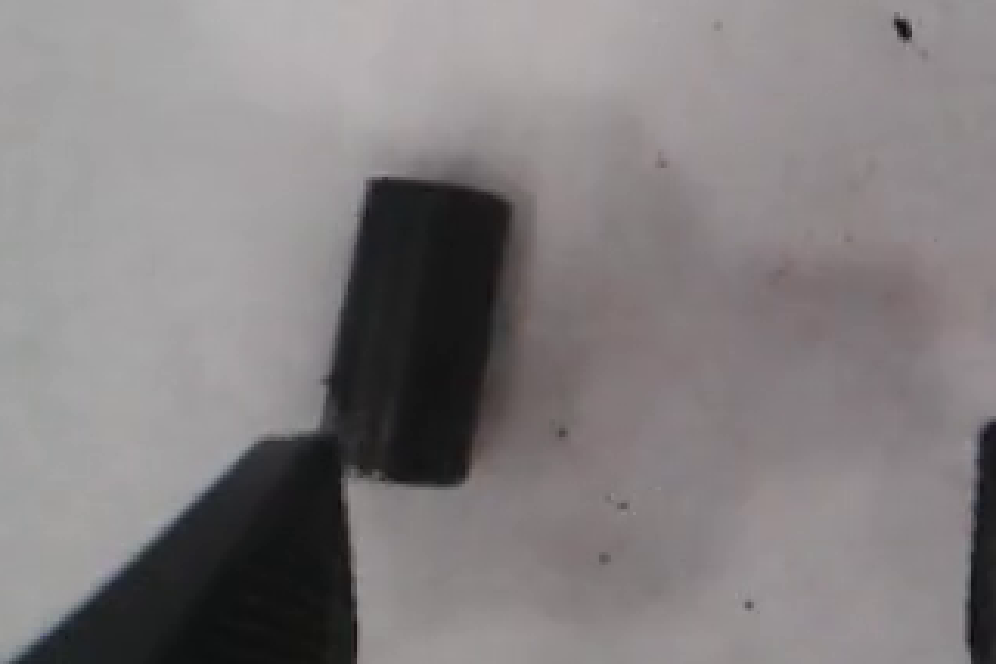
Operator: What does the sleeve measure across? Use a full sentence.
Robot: A grasp on the sleeve requires a jaw opening of about 17 mm.
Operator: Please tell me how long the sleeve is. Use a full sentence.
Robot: The object referred to as the sleeve is roughly 33 mm long.
